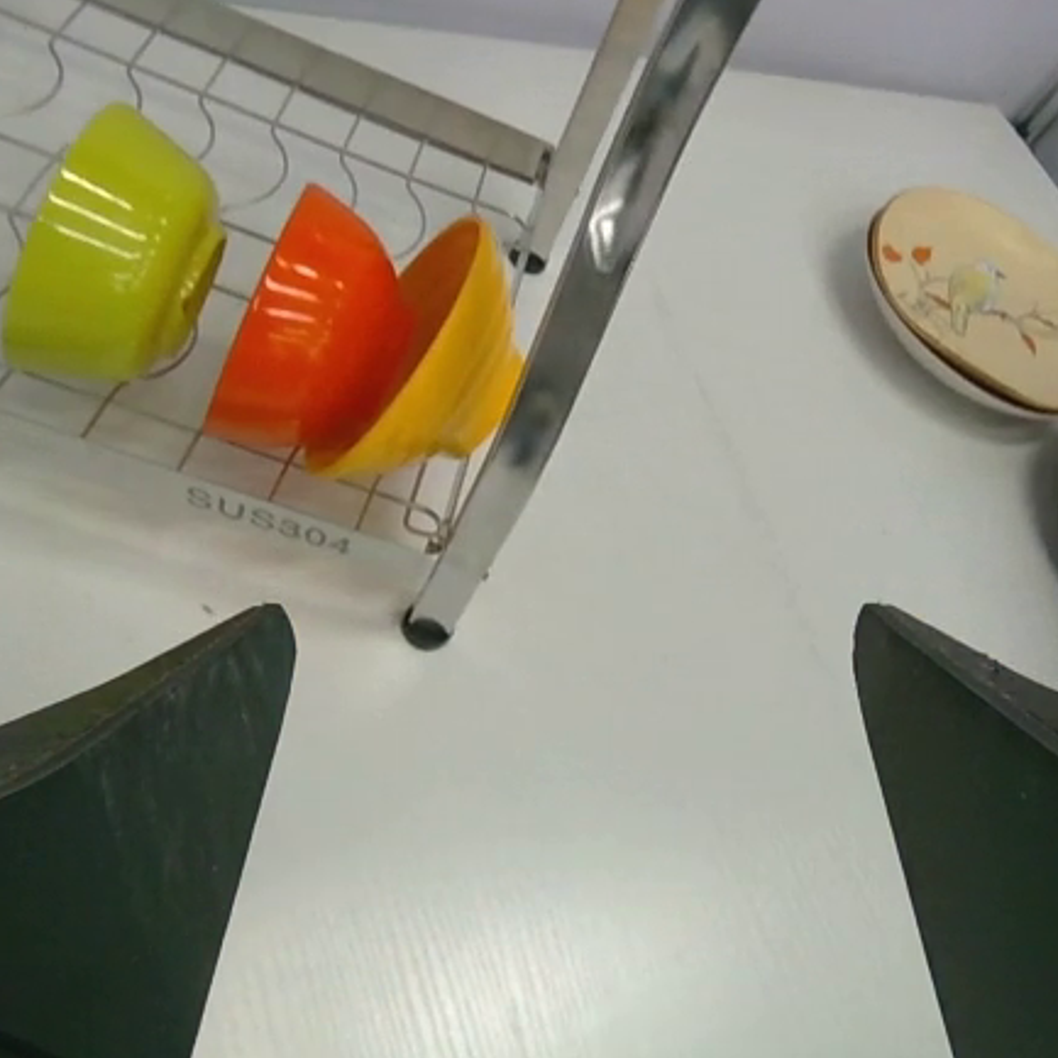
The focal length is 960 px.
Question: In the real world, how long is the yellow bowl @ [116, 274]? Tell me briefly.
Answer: The longest side of the yellow bowl @ [116, 274] is approximately 9.5 centimeters.

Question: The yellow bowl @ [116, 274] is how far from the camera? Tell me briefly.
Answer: From the lens, the yellow bowl @ [116, 274] is about 33.5 centimeters away.

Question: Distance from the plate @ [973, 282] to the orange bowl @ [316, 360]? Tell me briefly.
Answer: The distance from the orange bowl @ [316, 360] to the plate @ [973, 282] is 53.6 centimeters.

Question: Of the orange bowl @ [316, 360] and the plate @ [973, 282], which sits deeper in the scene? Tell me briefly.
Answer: Depth comparison of the orange bowl @ [316, 360] and the plate @ [973, 282]: the farther is the plate.

